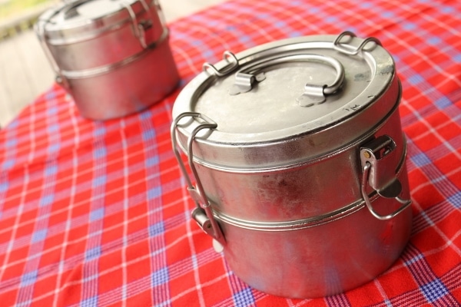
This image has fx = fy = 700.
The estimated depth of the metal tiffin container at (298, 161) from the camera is 37 centimetres.
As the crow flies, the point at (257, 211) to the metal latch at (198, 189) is 4 centimetres.
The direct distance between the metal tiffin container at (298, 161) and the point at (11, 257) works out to 30 centimetres.
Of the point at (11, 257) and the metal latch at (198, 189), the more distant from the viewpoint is the point at (11, 257).
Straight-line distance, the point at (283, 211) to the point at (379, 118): 7 centimetres.
